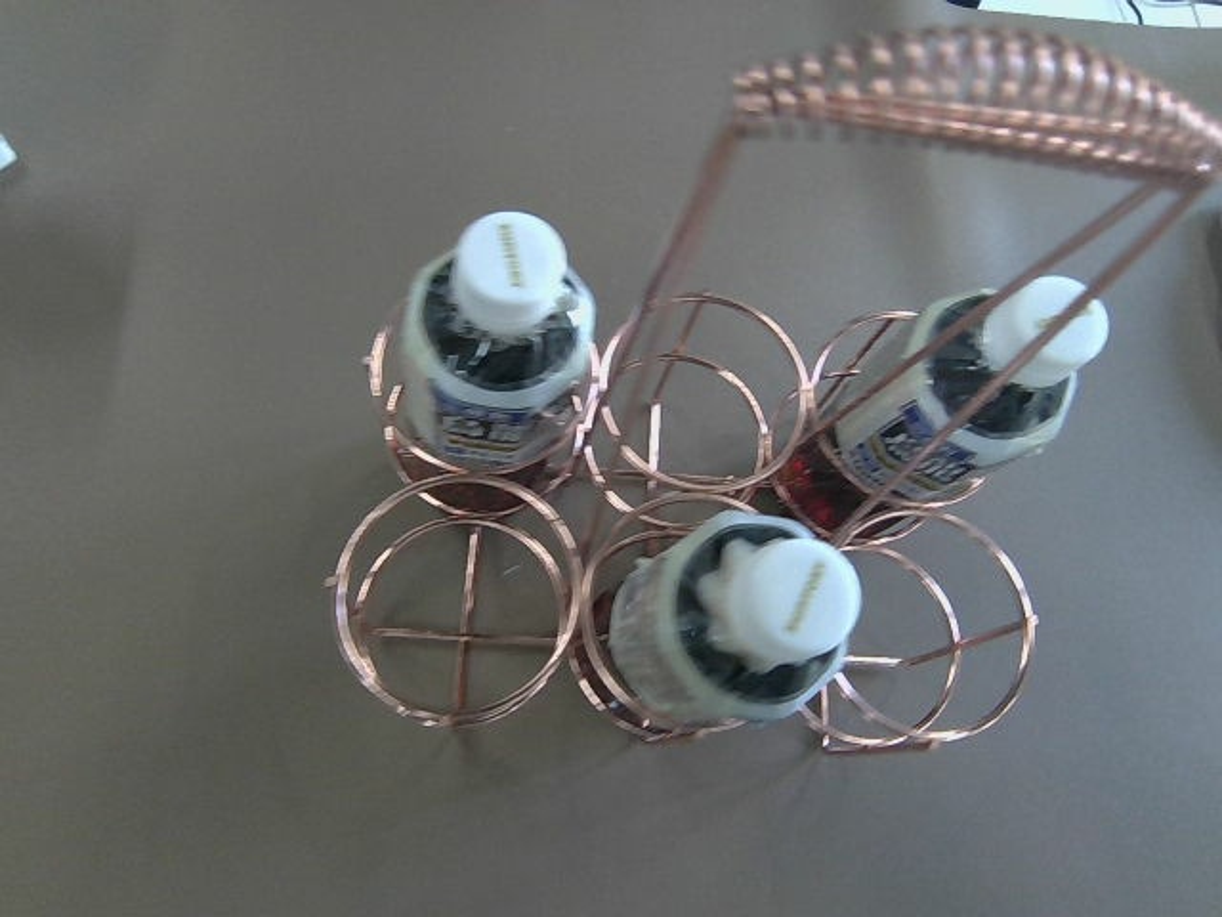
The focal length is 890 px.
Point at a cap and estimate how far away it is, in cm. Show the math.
Position in the image: (510, 262)
Opposite edges: (509, 213), (509, 333)
Size in pixels = 333 - 213 = 120 px
Real size ~ 3.7 cm
Distance from the camera = focal length * real size / size in pixels = 890 * 3.7 / 120 = 27.4 cm
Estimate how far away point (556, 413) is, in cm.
33.5
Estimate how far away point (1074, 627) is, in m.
0.436
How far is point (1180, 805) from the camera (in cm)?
41.3
